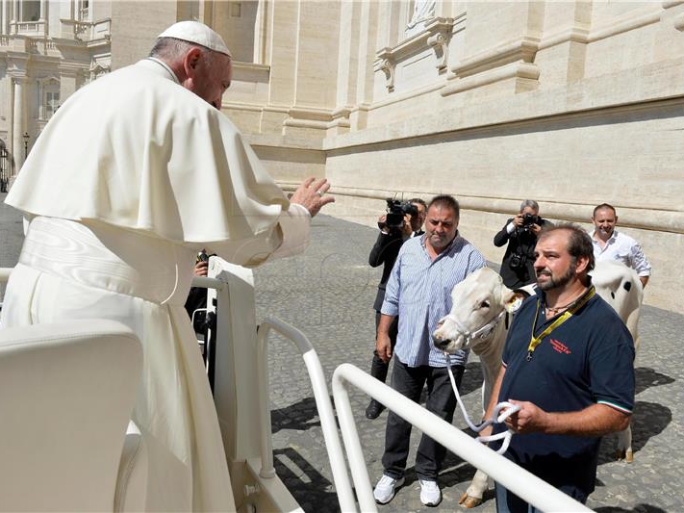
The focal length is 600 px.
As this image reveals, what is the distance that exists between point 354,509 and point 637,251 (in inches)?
179

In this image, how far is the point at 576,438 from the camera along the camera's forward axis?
218 centimetres

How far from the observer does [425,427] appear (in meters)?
1.44

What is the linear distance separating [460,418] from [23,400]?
3.54 meters

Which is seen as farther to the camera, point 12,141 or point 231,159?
point 12,141

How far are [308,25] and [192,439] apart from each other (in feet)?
72.5

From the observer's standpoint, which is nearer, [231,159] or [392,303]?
[231,159]

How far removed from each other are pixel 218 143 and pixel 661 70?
7.61 metres

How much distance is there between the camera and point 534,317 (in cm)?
241

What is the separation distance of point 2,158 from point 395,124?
45.4 m

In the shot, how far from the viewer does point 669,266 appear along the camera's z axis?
751cm

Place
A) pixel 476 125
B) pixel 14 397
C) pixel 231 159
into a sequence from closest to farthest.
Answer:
pixel 14 397 → pixel 231 159 → pixel 476 125

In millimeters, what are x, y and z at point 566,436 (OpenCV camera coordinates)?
(800, 642, 2151)

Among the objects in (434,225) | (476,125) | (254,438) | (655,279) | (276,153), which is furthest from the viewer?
(276,153)

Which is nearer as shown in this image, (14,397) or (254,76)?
(14,397)

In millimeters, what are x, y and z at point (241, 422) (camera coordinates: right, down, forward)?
(-414, 685, 2480)

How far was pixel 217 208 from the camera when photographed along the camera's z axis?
1.83 m

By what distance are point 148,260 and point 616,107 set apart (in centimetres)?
821

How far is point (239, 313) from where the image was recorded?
2.59m

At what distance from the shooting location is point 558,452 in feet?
7.24

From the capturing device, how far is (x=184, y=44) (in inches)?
84.4

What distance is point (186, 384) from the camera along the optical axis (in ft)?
6.23

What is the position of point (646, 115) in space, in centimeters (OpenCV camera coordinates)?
(404, -187, 802)
